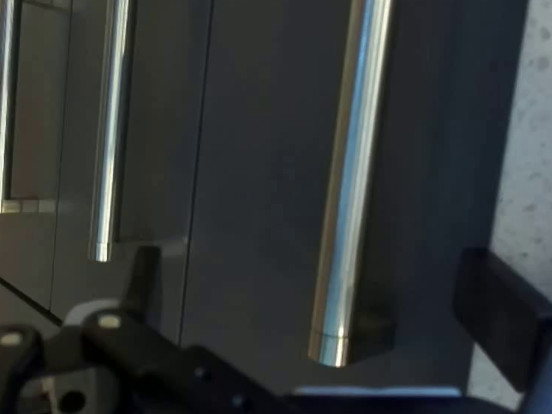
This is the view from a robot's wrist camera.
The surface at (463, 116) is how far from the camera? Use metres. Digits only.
0.190

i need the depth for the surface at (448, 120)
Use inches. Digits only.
7.6

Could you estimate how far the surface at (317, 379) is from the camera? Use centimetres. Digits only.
23.1

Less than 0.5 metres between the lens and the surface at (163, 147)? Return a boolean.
true

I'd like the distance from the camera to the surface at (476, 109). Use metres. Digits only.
0.187

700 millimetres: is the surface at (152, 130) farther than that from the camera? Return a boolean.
false

